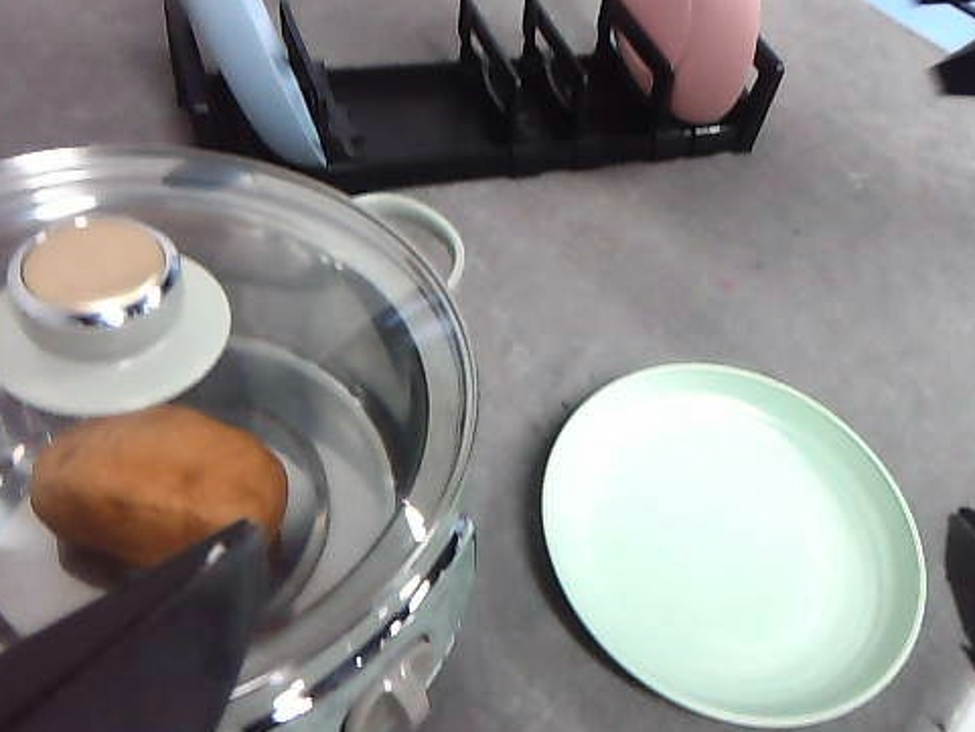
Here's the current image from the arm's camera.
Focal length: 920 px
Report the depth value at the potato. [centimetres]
33.2
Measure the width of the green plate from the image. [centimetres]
20.3
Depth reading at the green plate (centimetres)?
48.8
